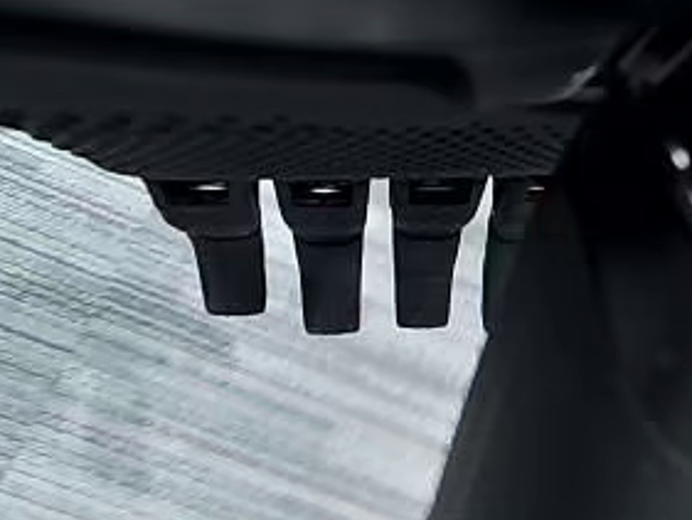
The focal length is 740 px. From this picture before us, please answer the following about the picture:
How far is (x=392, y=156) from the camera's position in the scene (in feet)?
0.285

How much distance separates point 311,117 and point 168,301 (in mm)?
541

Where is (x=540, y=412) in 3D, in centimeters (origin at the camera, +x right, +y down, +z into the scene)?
(1.8, 1.4, 6.7)

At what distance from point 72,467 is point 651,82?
568 mm

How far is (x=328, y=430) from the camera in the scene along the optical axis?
1.933 ft

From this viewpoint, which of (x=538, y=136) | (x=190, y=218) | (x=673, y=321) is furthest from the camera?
(x=190, y=218)

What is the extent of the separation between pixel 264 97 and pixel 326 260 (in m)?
0.094

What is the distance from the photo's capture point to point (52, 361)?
1.885 ft

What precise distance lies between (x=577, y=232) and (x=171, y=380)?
0.548 meters

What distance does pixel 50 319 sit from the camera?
1.907 ft

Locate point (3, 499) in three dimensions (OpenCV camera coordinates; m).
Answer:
(-0.239, 0.168, 0.548)

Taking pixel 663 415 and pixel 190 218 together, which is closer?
pixel 663 415

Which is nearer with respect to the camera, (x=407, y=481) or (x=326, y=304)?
(x=326, y=304)

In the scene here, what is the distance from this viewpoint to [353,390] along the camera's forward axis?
0.598 meters

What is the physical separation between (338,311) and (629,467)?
4.90 inches

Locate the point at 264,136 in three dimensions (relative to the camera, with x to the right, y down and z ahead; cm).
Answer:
(-0.9, -1.4, 8.5)

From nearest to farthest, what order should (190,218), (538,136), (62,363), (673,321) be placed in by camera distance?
(673,321) < (538,136) < (190,218) < (62,363)

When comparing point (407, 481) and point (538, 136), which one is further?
point (407, 481)

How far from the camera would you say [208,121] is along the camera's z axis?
0.079 m

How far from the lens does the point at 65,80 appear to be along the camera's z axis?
0.218ft

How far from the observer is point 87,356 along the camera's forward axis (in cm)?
57.8

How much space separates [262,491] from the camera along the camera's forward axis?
574 mm
